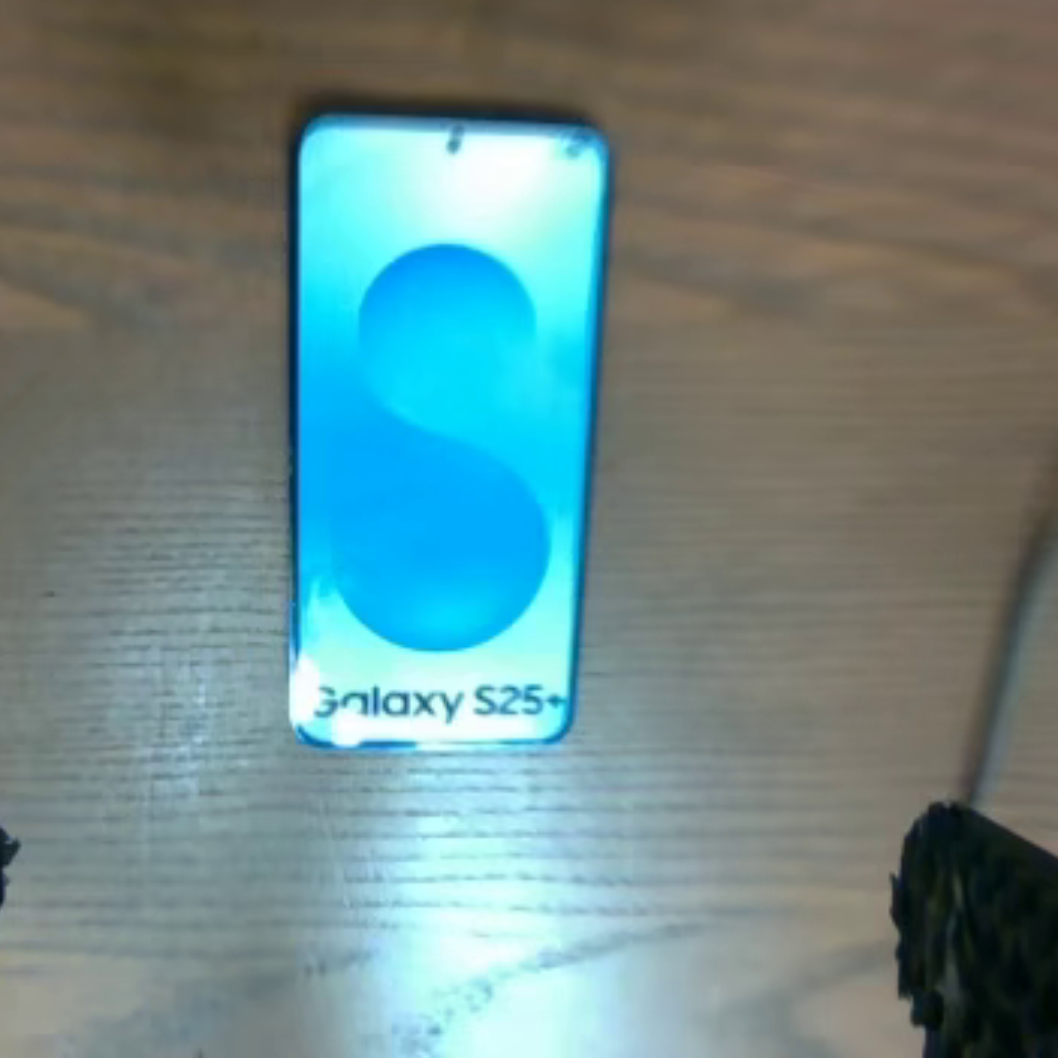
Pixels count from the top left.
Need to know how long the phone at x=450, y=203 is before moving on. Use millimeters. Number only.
158
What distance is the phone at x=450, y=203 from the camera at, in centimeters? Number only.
22.9
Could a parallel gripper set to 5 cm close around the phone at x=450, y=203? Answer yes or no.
no
